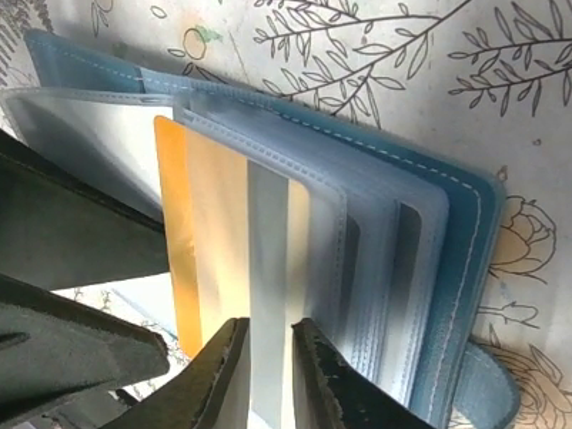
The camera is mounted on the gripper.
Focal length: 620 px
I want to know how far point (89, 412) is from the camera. Around 34.3 centimetres.
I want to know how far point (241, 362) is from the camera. Around 13.4 centimetres.
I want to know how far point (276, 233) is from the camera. Around 14.4 centimetres.
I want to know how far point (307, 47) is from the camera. Around 13.7 centimetres.
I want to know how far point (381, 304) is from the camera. Around 13.4 centimetres.
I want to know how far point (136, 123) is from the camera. Around 17.1 centimetres.
